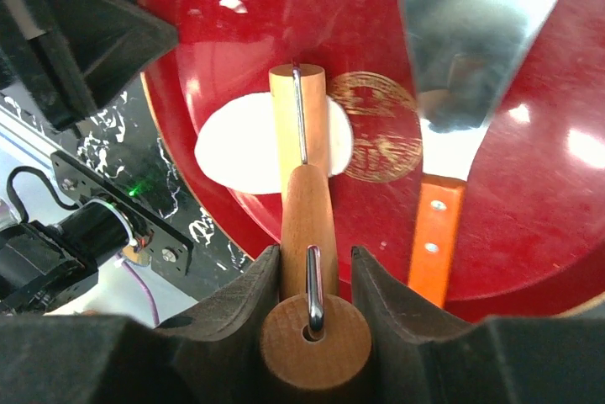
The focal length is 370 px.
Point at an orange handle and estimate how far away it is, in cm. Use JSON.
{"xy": [441, 189], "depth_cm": 20.6}
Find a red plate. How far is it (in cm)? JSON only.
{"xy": [570, 216], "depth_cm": 19.3}
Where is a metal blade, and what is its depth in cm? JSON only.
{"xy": [469, 37], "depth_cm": 16.7}
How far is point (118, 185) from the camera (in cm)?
39.5
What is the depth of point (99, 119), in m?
0.34
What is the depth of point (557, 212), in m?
0.20
